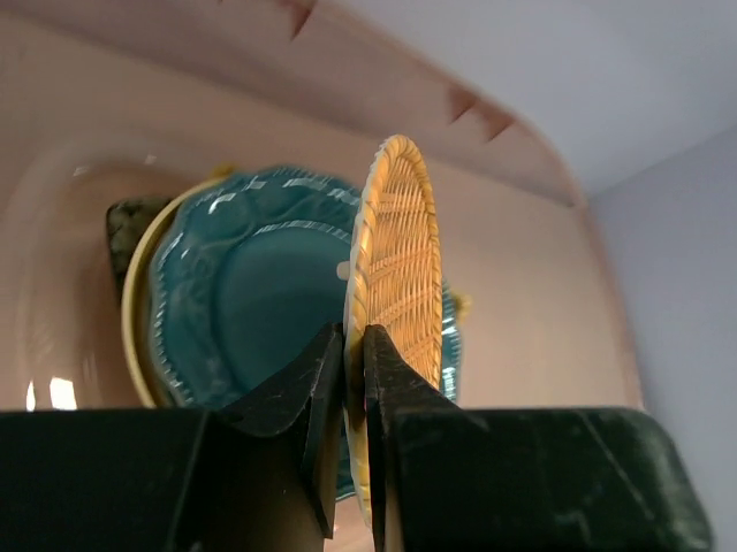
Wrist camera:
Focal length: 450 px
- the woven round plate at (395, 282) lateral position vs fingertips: 1.5cm to the right
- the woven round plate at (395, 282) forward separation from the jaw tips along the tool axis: 3.1cm
